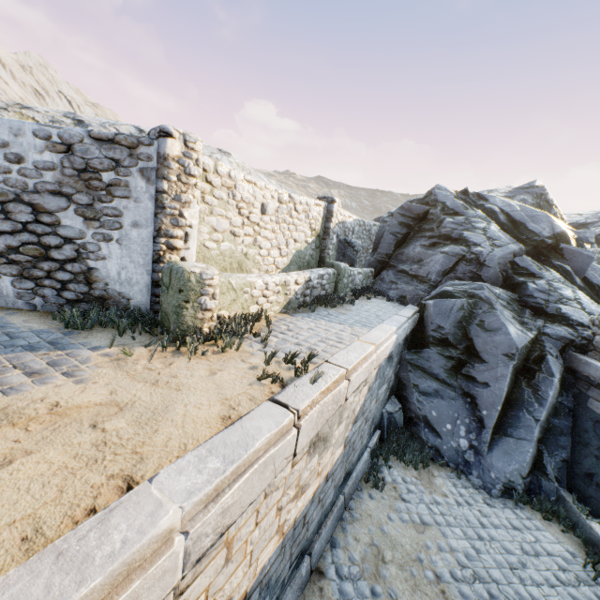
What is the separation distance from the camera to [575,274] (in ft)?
31.0

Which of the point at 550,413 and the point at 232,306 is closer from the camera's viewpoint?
the point at 232,306

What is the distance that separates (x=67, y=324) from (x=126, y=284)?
1022mm

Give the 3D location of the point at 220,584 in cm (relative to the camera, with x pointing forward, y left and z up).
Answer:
(255, 67, -242)

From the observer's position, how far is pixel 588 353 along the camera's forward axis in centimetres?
766

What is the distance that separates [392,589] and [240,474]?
4.41 m

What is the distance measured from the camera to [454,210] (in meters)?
11.1

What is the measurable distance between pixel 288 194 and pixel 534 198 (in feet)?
50.7

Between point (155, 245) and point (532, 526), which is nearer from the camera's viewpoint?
point (155, 245)

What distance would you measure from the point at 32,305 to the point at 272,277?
426 cm

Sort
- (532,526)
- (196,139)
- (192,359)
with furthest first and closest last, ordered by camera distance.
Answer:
1. (532,526)
2. (196,139)
3. (192,359)

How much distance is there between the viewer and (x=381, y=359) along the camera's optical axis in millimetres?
5984

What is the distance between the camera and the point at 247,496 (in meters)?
2.45

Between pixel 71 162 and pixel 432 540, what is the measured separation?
903 centimetres

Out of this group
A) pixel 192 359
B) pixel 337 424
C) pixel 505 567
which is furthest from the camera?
pixel 505 567

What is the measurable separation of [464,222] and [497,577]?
31.3 ft

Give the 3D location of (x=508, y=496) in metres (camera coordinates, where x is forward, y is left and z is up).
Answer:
(6.96, -4.84, -4.55)

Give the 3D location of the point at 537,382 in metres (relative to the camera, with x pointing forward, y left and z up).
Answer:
(7.53, -5.97, -2.08)

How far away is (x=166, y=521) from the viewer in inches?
70.8

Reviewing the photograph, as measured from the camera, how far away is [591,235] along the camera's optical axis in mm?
14320

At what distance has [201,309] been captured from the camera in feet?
15.5

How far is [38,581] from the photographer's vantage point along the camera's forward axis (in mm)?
1430

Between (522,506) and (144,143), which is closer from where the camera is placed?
(144,143)
